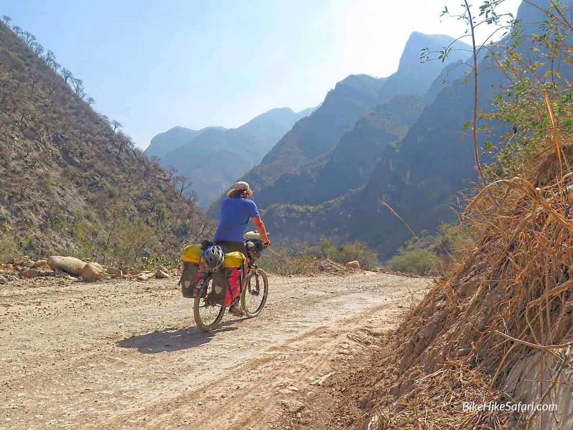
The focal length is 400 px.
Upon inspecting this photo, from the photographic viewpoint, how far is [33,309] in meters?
5.30

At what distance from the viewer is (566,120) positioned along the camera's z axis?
2.89 m

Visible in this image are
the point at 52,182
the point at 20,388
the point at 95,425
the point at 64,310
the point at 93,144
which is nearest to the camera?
the point at 95,425

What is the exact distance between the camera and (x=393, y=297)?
26.6 feet

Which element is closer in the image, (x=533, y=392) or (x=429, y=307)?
(x=533, y=392)

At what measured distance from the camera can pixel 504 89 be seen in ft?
14.4

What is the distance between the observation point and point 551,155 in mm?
2912

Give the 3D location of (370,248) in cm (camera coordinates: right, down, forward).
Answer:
(1472, 588, 6962)

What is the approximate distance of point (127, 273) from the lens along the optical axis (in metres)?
9.02

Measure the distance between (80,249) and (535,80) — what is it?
15256mm

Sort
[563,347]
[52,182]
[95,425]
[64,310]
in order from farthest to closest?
1. [52,182]
2. [64,310]
3. [95,425]
4. [563,347]

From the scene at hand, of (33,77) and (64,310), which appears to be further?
(33,77)

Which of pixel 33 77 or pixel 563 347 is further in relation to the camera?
pixel 33 77

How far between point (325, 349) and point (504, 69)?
316 centimetres

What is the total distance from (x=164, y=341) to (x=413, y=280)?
928 cm

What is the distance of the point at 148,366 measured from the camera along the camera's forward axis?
142 inches

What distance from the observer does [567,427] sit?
55.4 inches

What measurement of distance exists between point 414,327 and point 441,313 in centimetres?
37

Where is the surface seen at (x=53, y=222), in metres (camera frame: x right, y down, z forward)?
(-13.28, 0.42, 22.73)

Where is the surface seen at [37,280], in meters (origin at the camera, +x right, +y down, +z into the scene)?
(-4.45, 1.17, 7.13)

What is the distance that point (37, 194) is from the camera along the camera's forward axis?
24.2m

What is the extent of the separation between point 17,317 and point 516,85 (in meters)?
6.26

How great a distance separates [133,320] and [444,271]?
3.86 meters
